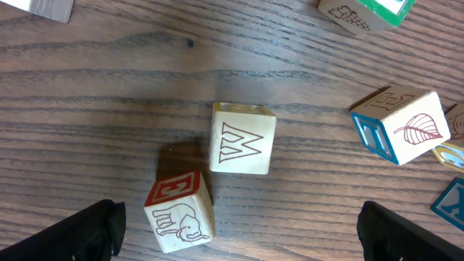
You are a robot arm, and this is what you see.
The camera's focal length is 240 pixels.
Pushed sideways the long way to the frame's border, which border does the leaf cube located at <399, 125> hit, left or right? -> left
If you ran np.flipud on the photo, which side would the leaf cube located at <399, 125> appear on, right or left? -> right
